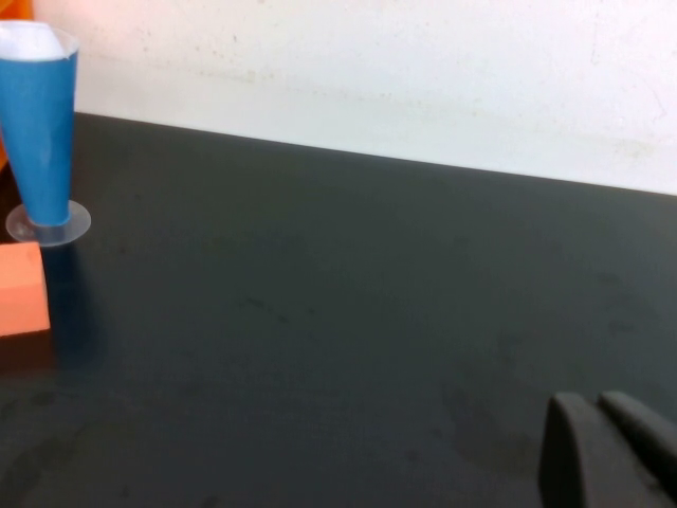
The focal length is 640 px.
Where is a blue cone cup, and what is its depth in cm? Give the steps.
Position in the image: (38, 53)
Opposite edges: (35, 22), (50, 245)
Apparent size = √((50 − 35)² + (245 − 22)²) = 224 px
Actual size ≈ 14.1 cm
Distance from the camera = focal length × actual size ÷ apparent size = 640 × 14.1 ÷ 224 = 40.3 cm
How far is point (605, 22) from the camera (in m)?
0.531
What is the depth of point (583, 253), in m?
0.544
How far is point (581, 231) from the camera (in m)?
0.570
